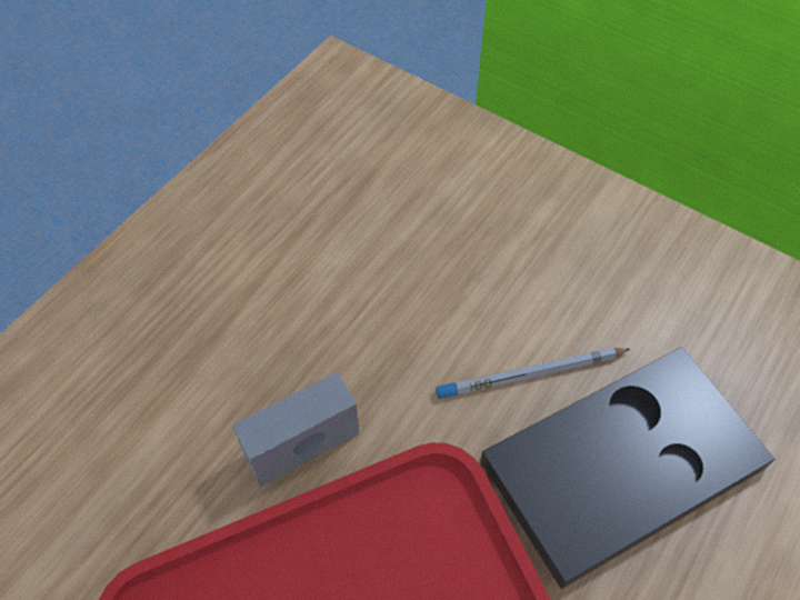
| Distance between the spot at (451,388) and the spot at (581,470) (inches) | 3.9 |
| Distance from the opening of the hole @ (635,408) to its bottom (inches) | 0.6 |
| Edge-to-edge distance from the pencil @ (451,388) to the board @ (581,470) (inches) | 0.7 |
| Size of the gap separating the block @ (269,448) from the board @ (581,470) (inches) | 3.2 |
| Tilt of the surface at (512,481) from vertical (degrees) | 90 |
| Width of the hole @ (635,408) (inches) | 1.3 |
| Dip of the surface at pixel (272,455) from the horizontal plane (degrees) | 89 |
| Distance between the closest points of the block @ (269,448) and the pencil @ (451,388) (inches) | 2.2 |
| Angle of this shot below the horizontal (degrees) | 57 |
